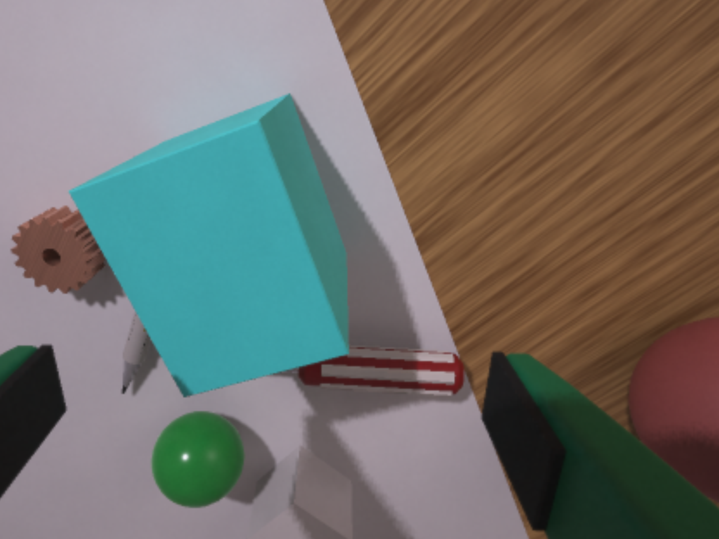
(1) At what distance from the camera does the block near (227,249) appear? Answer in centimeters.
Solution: 12.5 cm
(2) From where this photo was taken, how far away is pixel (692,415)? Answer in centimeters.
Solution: 18.3 cm
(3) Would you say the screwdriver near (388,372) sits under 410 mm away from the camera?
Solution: yes
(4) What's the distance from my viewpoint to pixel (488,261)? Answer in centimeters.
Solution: 21.3 cm
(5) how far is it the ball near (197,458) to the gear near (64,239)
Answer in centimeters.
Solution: 10.7 cm
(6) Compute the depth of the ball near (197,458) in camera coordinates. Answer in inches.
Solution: 8.1 in
